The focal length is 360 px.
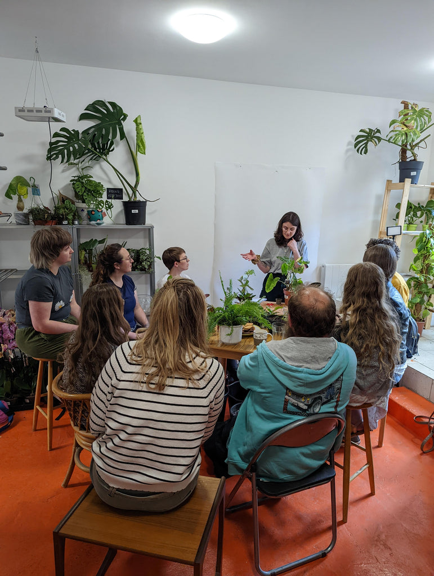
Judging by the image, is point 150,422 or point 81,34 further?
point 81,34

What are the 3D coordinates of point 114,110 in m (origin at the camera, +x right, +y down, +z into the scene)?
(-0.97, -1.68, 3.42)

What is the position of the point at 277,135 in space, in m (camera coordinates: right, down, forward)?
(0.67, -1.68, 3.98)

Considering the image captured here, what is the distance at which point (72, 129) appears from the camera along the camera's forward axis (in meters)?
3.43

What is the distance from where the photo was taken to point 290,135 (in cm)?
401

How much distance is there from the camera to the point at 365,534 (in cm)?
176

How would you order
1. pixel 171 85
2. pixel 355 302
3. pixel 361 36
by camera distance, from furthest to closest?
pixel 171 85
pixel 361 36
pixel 355 302

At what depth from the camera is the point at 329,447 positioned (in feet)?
4.93

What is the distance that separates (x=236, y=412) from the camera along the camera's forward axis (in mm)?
2299

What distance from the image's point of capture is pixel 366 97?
4.09 meters

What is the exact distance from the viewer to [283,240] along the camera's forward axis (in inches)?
142

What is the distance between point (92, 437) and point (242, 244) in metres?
2.87

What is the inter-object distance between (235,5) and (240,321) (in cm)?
192

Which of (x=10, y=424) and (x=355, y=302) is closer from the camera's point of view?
(x=355, y=302)

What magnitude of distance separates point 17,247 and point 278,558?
3308 millimetres

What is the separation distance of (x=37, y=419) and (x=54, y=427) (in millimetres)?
138

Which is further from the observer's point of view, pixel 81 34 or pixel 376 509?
pixel 81 34

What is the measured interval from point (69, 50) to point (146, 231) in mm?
1655

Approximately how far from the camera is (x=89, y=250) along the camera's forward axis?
11.5 feet

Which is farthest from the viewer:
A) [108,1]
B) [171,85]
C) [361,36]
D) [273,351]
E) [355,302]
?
[171,85]

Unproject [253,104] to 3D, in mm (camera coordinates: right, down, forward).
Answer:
(389, -1956, 3842)

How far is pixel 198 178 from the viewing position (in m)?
3.87

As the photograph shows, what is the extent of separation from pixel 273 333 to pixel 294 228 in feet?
5.44
